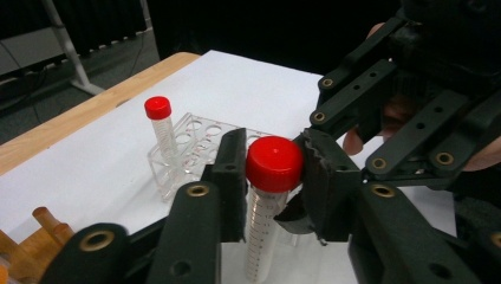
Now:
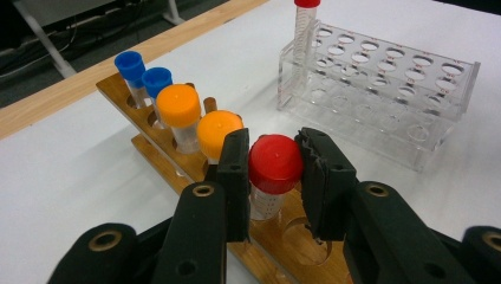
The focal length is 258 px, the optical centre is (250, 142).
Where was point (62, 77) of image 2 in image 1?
out of view
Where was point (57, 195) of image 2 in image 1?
out of view
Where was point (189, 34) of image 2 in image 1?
[77, 122]
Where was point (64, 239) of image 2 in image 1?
out of view
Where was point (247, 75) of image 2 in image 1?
[134, 165]
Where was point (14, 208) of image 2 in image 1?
out of view
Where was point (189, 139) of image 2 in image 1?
out of view
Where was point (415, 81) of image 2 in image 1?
hidden
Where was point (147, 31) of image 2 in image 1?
[53, 100]
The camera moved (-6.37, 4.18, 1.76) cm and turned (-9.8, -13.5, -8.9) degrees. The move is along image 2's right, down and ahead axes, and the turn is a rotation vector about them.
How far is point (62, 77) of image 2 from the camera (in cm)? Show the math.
In image 1: out of view, so can't triangulate
Estimated depth ~ 142.7 cm
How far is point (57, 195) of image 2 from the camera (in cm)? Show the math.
In image 1: out of view, so can't triangulate
Estimated depth ~ 23.9 cm
